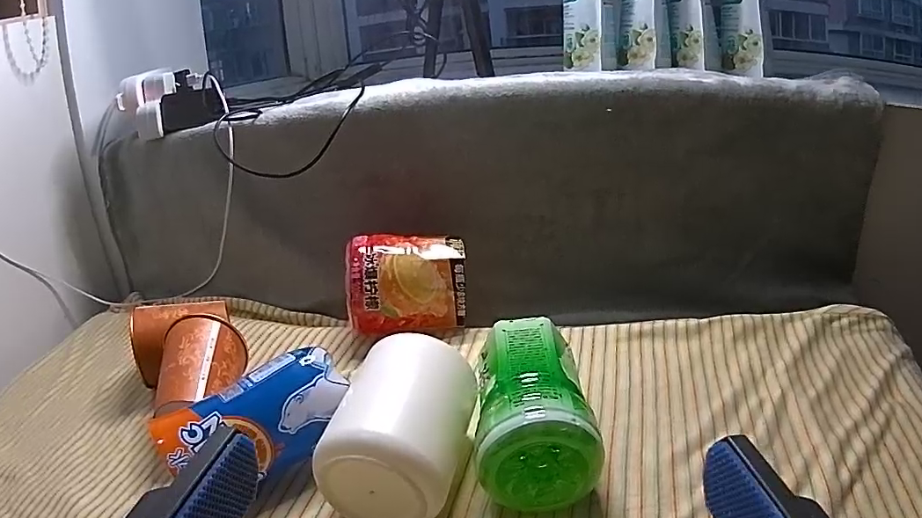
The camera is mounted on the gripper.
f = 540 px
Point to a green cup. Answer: (533, 417)
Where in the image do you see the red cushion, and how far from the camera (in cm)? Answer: I can't see the red cushion here.
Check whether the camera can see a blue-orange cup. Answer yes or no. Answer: Yes.
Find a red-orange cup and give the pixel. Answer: (204, 360)
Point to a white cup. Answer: (399, 444)
